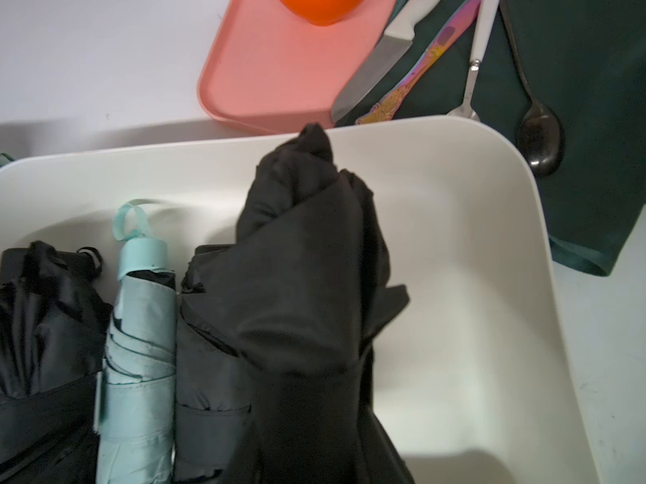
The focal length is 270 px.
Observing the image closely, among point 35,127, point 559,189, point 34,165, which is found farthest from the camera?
point 35,127

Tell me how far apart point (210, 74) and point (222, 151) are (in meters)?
0.134

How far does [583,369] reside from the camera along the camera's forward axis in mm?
219

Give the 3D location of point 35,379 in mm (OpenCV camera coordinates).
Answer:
(-178, 80, 158)

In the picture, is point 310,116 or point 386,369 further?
point 310,116

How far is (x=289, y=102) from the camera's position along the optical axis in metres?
0.260

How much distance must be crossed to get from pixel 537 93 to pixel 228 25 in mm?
299

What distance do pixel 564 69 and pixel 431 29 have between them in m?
0.119

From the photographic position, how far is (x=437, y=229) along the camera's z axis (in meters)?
0.238

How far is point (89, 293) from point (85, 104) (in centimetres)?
20.5

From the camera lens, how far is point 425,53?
26.1 centimetres

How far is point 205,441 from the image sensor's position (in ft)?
0.510

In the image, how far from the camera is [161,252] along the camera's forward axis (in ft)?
0.644

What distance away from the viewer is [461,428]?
0.690 feet

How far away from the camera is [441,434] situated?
210mm

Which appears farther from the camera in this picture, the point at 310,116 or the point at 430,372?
the point at 310,116

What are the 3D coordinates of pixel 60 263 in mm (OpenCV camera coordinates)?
(-181, 14, 176)

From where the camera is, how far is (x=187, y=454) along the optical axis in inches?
6.31

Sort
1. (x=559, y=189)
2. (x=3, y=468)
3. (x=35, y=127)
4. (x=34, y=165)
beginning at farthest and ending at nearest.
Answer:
(x=35, y=127) → (x=559, y=189) → (x=34, y=165) → (x=3, y=468)

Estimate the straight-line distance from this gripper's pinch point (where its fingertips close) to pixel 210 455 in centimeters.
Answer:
10.5

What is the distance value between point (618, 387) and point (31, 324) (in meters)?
0.407

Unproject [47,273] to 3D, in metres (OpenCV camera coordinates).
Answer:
(-0.179, 0.019, 0.165)

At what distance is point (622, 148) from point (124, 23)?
0.486m

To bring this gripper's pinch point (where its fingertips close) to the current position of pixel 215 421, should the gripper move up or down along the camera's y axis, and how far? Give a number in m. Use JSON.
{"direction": "down", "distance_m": 0.047}

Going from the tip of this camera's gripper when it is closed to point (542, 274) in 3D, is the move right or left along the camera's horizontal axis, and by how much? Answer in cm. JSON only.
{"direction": "right", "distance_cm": 12.1}

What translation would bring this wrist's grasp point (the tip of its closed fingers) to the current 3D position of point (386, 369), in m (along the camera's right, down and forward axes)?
(0.054, 0.044, 0.122)

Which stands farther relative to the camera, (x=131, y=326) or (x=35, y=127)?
(x=35, y=127)
